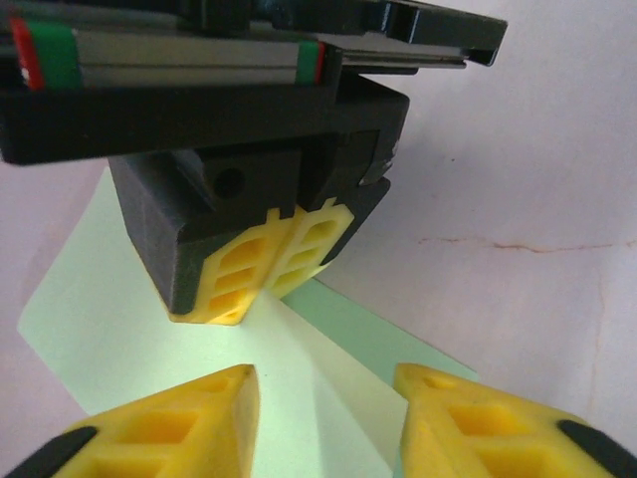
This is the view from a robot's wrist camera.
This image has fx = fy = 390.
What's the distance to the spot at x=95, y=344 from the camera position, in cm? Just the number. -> 18.3
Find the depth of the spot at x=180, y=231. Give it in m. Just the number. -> 0.071
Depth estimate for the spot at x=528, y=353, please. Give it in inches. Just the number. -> 4.5
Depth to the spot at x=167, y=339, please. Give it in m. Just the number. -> 0.168
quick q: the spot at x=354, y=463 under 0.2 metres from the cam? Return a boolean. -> True
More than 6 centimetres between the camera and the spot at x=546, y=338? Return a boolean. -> True
